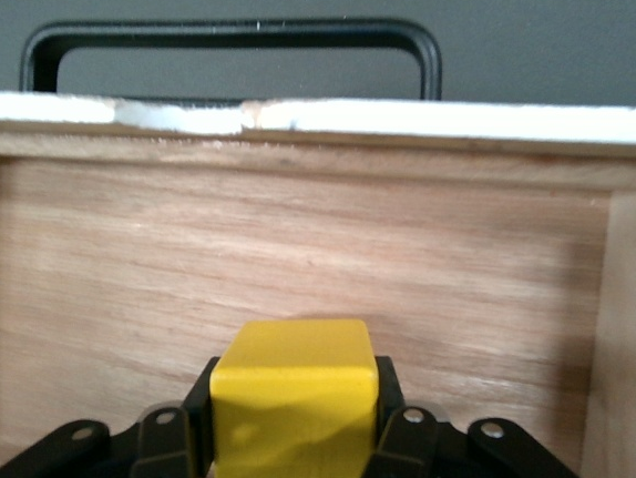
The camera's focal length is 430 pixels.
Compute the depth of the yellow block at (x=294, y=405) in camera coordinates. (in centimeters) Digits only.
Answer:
12.5
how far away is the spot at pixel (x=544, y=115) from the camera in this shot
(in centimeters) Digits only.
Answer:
10.5
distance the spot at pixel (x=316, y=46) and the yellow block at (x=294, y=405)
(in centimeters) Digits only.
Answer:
12.1
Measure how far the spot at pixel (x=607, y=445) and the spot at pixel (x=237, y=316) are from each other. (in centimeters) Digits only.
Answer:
16.1
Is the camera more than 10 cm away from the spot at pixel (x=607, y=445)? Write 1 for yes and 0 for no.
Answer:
1
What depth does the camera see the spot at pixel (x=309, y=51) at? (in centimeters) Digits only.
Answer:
29.1
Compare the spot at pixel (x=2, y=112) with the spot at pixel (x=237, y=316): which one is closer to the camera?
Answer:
spot at pixel (x=2, y=112)
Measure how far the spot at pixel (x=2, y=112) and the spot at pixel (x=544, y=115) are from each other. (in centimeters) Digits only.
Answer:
16.0
